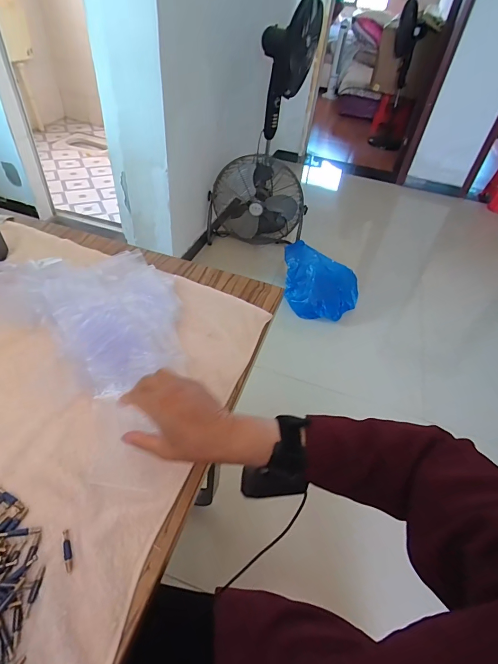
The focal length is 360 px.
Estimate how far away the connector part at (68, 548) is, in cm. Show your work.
Edge pixels: (65, 530), (69, 572)
True size ≈ 4.4 cm
Size in pixels = √((69 - 65)² + (572 - 530)²) = 42 px
Depth = focal length × true size / size in pixels = 360 × 4.4 / 42 = 37.7 cm
